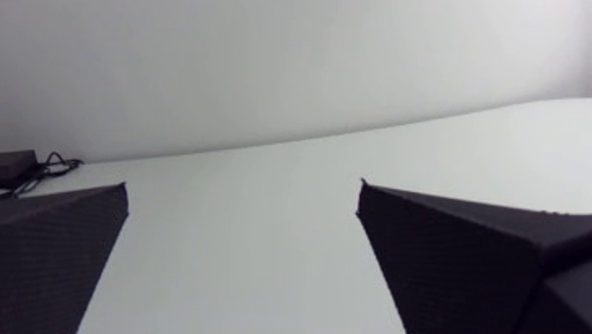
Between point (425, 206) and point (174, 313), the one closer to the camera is point (425, 206).
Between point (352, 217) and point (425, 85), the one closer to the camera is point (352, 217).
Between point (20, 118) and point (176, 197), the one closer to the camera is point (176, 197).
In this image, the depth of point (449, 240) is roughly 2.9 in.
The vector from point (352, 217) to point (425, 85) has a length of 18.7 in.
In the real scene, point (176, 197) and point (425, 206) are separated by 21.4 in, point to point.
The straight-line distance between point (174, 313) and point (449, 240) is 12.7 in.
